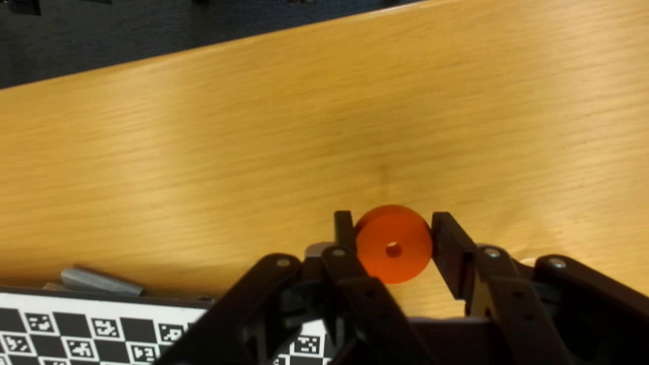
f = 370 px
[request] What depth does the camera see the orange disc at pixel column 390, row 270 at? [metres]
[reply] Around 0.168 m.
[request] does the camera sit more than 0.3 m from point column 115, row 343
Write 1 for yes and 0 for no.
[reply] 0
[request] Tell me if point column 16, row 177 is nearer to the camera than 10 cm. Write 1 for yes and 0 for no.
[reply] 0
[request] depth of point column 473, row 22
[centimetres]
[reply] About 17.2 cm from the camera.
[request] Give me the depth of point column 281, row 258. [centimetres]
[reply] Roughly 11.8 cm.
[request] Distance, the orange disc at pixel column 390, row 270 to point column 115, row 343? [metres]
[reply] Around 0.179 m, point to point.
